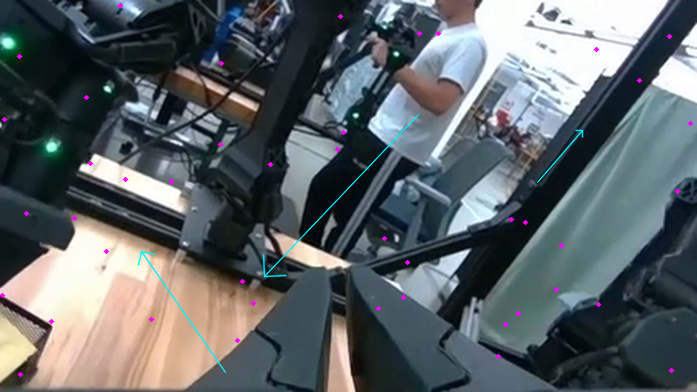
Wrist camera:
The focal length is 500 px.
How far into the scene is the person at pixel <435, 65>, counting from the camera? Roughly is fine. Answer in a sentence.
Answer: The camera is separated from the person at pixel <435, 65> by 174 cm.
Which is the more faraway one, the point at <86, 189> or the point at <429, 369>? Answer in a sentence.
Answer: Looking at the point at <86, 189> and the point at <429, 369>, the one further back is the point at <86, 189>.
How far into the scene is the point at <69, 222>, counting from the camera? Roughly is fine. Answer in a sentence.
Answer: The estimated depth of the point at <69, 222> from the camera is 32 cm.
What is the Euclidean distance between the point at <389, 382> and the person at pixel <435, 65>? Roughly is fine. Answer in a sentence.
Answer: The vector from the point at <389, 382> to the person at pixel <435, 65> has a length of 176 cm.
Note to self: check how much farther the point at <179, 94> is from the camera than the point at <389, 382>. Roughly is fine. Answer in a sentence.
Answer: The additional distance from the camera to the point at <179, 94>, beyond the point at <389, 382>, is 145 cm.
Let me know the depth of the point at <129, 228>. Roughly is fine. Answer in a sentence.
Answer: Judging by eye, the point at <129, 228> is 62 cm from the camera.
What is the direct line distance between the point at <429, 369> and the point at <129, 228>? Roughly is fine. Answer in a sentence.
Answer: The direct distance between the point at <429, 369> and the point at <129, 228> works out to 63 cm.
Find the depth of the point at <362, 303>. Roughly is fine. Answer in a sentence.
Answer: Relative to the camera, the point at <362, 303> sits at a depth of 9 cm.
